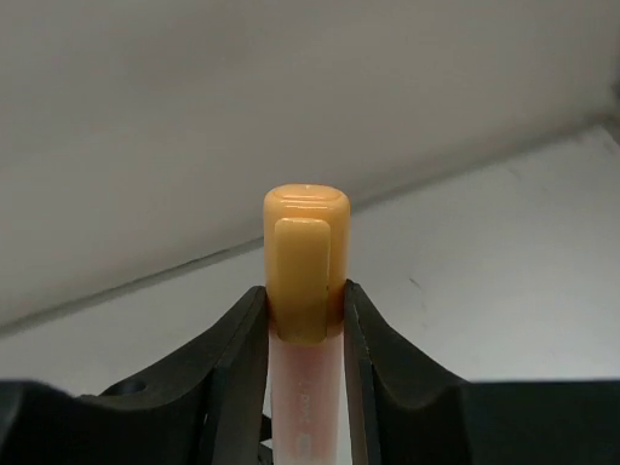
Q: Work out how far pixel (78, 214) is from the camera's viewpoint.
A: ~22.7 inches
Q: Depth estimate for pixel (16, 126), please.
A: ~18.8 inches
Q: Distance between pixel (16, 126) and pixel (342, 299) please
A: ~18.6 inches
Q: Quick check: how far is pixel (454, 423) from pixel (461, 62)?
A: ~19.1 inches
Q: Please report the distance between the lens and pixel (461, 62).
A: ~18.1 inches
Q: Which is the more faraway one, pixel (342, 299) or pixel (229, 225)?
A: Pixel (229, 225)
Q: Okay, how far behind pixel (454, 423) does pixel (443, 24) sit?
A: ~15.6 inches
Q: How far is it from pixel (78, 214) over to pixel (443, 24)?
A: ~18.0 inches
